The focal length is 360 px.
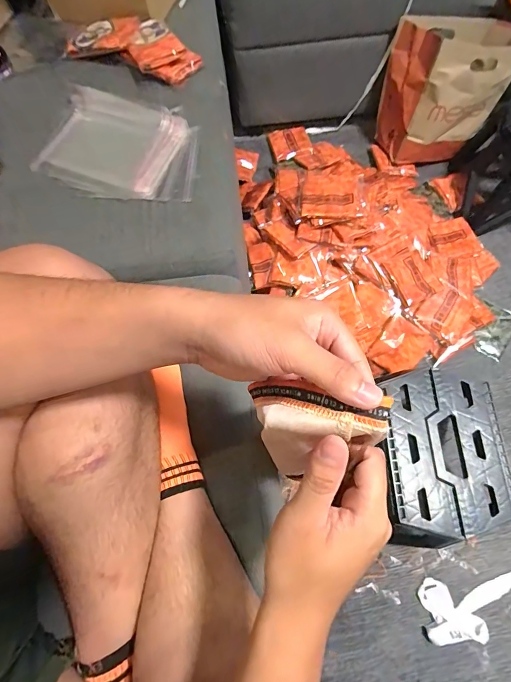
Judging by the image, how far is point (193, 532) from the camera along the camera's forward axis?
0.392 m

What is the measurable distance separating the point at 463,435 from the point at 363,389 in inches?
19.47

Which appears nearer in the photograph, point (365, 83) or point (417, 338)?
point (417, 338)

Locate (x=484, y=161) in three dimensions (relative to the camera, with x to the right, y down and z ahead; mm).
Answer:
(670, -517, 1017)

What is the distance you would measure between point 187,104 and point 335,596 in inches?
28.63

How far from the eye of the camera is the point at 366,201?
0.835 meters

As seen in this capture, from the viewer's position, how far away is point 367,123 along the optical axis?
1141 mm

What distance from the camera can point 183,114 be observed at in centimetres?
63.4

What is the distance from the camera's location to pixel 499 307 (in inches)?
34.93

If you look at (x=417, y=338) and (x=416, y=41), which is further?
(x=416, y=41)

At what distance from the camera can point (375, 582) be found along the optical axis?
690mm

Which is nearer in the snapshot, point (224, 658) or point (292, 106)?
point (224, 658)

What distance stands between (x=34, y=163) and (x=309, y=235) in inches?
20.67

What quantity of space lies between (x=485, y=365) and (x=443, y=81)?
0.700m

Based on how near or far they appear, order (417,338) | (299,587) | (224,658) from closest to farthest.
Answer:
(299,587)
(224,658)
(417,338)

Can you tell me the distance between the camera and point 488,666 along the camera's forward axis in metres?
0.620

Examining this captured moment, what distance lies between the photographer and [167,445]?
16.60 inches

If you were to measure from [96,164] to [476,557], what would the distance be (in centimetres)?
102.6

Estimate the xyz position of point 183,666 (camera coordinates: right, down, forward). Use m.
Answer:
(-0.056, 0.262, 0.282)

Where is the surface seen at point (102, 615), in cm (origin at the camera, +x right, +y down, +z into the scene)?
(-14.5, 26.4, 34.4)

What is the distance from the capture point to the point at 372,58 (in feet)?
3.209

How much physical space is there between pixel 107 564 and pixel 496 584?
770mm

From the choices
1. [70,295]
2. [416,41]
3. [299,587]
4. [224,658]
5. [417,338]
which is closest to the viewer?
[299,587]
